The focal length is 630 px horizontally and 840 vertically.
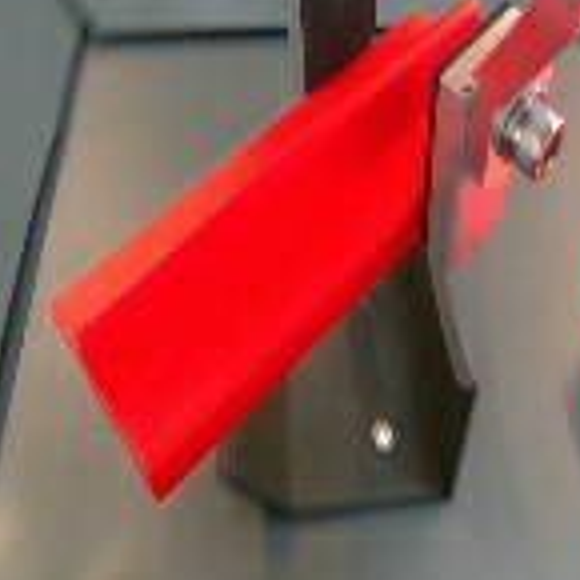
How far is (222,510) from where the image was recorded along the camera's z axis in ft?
0.977

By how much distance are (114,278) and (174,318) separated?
1.2 cm

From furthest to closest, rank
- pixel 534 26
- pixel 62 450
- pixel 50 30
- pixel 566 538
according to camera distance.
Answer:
1. pixel 50 30
2. pixel 62 450
3. pixel 566 538
4. pixel 534 26

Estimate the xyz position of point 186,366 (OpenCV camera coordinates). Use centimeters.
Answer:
(-2.0, 1.1, 12.5)

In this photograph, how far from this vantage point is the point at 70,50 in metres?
0.466

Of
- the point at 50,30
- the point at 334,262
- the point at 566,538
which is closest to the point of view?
the point at 334,262

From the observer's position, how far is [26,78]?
0.426 m

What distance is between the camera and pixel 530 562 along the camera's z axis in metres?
0.273

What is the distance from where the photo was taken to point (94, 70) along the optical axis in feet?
1.526

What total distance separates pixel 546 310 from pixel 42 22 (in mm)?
371

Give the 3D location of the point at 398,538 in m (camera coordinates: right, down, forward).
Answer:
(0.050, 0.086, 0.284)

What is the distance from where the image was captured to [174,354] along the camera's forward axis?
12.4 cm

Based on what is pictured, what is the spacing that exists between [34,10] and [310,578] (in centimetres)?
35.5

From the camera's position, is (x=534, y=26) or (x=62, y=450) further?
(x=62, y=450)

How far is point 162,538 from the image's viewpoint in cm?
29.4

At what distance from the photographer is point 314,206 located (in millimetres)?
136

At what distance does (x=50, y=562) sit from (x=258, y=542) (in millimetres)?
93

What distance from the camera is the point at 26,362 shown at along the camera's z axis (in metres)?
0.347

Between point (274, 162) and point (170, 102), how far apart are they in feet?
1.090

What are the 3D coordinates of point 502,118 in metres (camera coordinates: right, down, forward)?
(0.040, -0.024, 0.113)

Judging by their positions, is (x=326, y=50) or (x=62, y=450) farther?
(x=62, y=450)

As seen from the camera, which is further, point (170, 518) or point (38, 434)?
point (38, 434)

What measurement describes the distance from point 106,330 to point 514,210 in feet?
1.033
